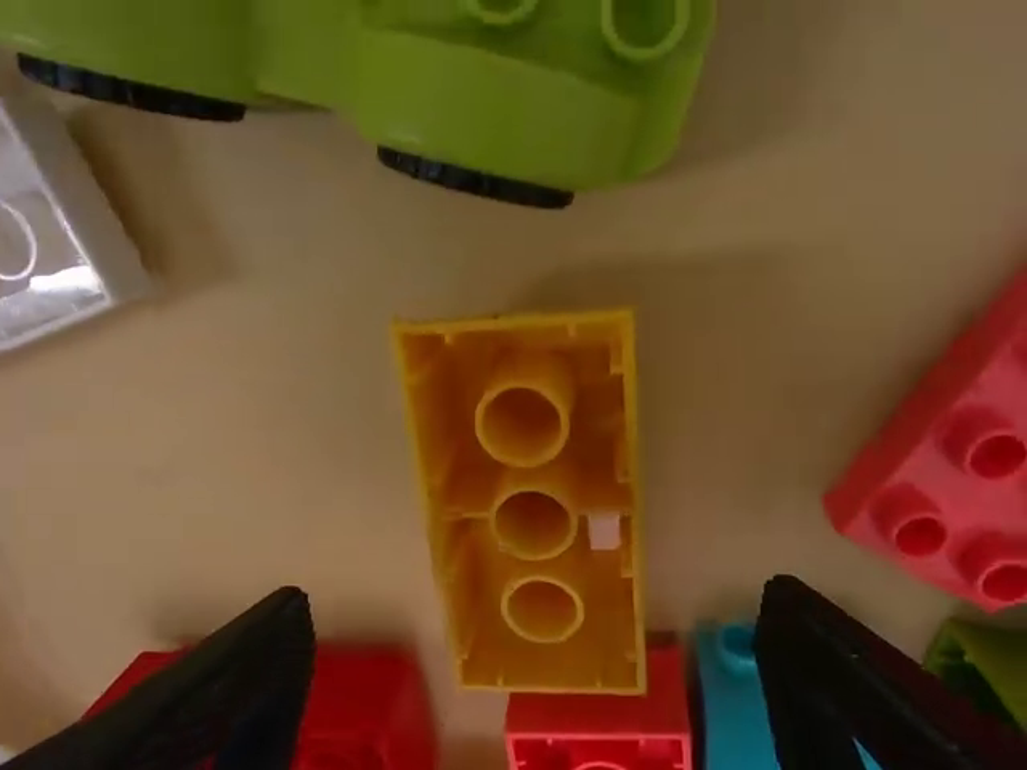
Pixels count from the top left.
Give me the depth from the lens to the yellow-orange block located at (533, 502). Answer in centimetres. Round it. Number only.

10

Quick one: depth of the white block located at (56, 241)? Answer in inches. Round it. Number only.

4

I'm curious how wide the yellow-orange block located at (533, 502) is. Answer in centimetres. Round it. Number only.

3

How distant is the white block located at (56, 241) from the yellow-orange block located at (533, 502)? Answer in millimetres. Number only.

91

